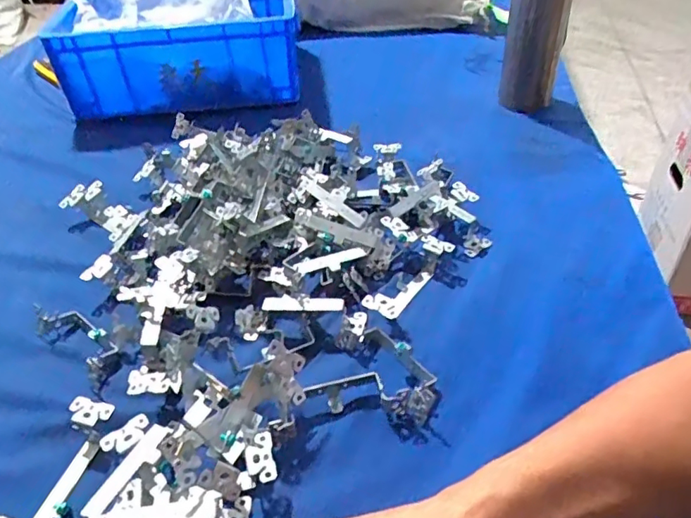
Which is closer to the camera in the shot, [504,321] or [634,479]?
[634,479]

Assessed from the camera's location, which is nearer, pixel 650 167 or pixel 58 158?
pixel 58 158

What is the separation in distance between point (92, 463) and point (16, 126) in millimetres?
563

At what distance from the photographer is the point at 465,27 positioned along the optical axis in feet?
3.111

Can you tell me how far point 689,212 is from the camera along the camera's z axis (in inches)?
44.00

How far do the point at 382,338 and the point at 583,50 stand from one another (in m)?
2.486

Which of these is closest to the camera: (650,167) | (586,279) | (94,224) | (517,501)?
(517,501)

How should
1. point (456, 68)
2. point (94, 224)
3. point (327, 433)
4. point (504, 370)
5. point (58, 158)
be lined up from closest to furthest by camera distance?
point (327, 433) < point (504, 370) < point (94, 224) < point (58, 158) < point (456, 68)

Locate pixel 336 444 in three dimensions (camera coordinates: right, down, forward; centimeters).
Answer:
(-0.7, 13.7, 39.5)

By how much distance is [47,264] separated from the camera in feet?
1.808

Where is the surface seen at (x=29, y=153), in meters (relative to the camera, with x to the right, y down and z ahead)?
(-0.421, -0.141, 0.708)

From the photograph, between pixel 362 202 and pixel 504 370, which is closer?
pixel 504 370

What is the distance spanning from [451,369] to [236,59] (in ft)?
1.704

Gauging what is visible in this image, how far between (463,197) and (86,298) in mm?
393

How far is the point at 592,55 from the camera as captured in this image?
2443mm

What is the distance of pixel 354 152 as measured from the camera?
0.641 meters

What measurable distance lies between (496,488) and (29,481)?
0.326m

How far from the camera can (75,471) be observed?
391 millimetres

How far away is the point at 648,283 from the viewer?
1.611 feet

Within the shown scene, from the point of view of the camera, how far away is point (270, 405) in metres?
0.397

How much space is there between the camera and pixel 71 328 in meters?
0.482

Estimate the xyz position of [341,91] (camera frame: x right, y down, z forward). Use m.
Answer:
(-0.009, -0.346, 1.092)

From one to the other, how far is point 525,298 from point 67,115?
2.218 ft
